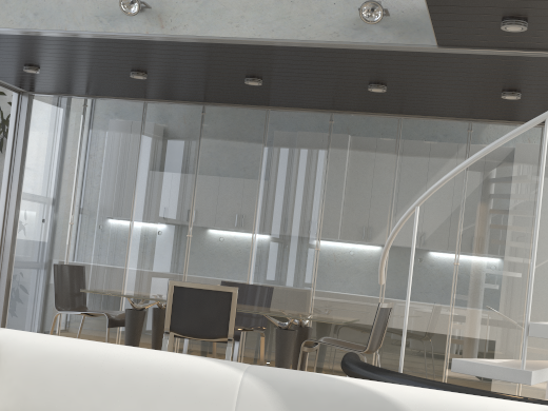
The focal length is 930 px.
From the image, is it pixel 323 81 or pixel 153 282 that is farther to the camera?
pixel 153 282

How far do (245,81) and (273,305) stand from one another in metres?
2.33

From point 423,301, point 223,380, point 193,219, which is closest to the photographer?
point 223,380

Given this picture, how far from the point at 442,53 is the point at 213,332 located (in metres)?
2.67

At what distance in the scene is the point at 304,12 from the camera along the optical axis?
258 inches

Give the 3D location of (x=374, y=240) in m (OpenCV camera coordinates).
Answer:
(0.97, 0.34, 9.09)

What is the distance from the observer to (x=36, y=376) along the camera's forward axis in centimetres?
376

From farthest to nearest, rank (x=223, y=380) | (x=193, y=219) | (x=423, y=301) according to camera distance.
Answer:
(x=193, y=219)
(x=423, y=301)
(x=223, y=380)

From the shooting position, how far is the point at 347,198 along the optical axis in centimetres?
917

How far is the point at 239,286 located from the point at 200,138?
1.70 m

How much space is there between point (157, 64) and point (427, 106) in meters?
2.47

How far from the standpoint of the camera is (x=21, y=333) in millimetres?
3932

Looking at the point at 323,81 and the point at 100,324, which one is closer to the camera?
the point at 323,81

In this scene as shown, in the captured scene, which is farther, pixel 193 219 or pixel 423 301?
pixel 193 219

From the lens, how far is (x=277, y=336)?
24.5 ft

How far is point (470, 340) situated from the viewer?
8770 millimetres

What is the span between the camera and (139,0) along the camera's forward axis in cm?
670

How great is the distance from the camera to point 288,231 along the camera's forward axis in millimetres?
9276

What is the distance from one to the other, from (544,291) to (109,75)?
4.47m

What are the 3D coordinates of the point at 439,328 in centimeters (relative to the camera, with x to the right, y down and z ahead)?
(156, 116, 884)

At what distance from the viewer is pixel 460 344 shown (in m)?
8.78

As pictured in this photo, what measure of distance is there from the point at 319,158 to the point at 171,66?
201cm

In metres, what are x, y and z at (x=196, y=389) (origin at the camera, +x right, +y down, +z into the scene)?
(-0.30, 0.72, 3.62)
